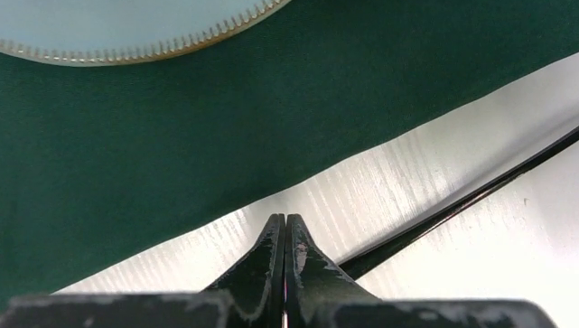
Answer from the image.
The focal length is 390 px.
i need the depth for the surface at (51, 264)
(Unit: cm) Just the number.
15.8
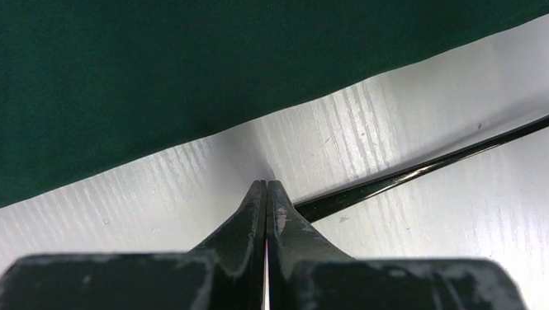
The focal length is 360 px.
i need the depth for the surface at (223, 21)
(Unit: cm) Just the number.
12.3
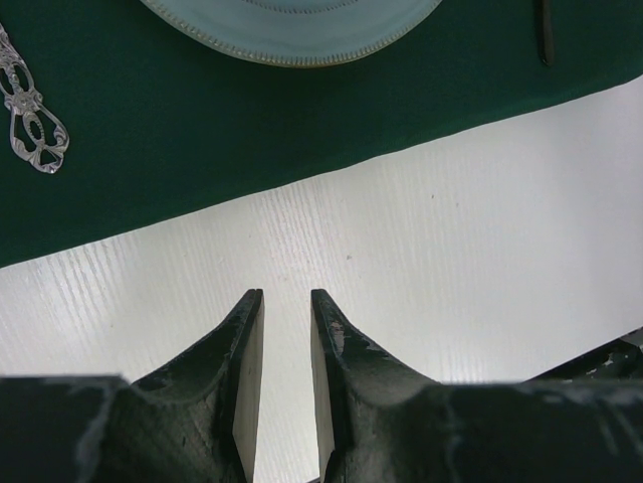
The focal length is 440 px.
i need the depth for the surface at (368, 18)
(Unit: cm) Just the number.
23.2
